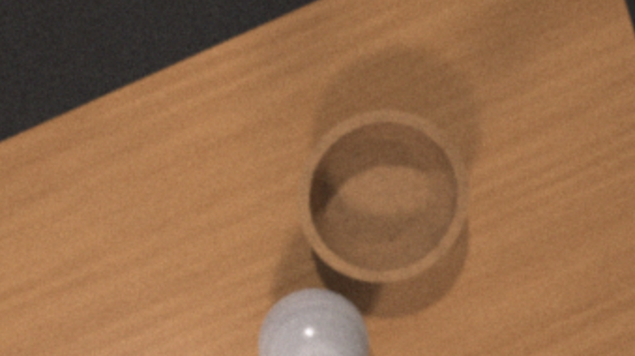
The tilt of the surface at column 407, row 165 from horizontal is 1°.
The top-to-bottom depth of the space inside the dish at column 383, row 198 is 2 centimetres.
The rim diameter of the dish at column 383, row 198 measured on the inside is 6 centimetres.
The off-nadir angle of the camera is 8°.
